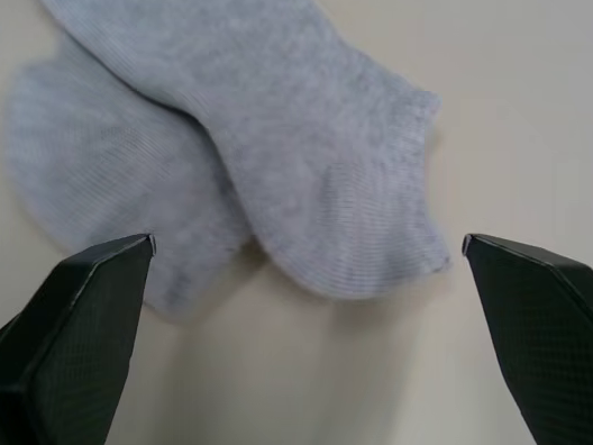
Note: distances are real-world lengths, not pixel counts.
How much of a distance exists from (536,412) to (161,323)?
0.276 feet

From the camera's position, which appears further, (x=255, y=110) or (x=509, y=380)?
(x=255, y=110)

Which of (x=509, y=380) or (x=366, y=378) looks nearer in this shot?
(x=509, y=380)

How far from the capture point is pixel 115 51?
0.458 ft

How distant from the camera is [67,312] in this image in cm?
6.2

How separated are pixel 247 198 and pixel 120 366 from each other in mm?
55

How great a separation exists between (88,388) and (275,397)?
2.30 inches

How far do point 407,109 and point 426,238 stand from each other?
48 millimetres

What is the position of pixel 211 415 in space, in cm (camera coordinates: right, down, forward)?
(-2.1, 4.7, 10.8)

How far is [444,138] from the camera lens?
0.15 meters

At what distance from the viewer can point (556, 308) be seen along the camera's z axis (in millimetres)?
71

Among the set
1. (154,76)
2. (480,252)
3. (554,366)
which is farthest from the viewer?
(154,76)

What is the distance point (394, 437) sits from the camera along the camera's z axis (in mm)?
116

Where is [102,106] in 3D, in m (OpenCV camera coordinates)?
(-0.059, -0.035, 0.131)

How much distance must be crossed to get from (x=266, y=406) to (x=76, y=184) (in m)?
0.08

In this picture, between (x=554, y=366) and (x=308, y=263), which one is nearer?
(x=554, y=366)

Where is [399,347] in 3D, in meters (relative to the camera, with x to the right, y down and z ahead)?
(0.028, 0.035, 0.124)

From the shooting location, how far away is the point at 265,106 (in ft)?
0.45

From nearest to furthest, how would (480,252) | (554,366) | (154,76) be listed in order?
(554,366)
(480,252)
(154,76)

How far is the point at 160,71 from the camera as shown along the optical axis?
13.7 cm

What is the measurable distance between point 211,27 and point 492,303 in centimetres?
12.5

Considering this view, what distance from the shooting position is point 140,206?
4.70 inches

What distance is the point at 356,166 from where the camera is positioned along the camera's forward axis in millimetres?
136
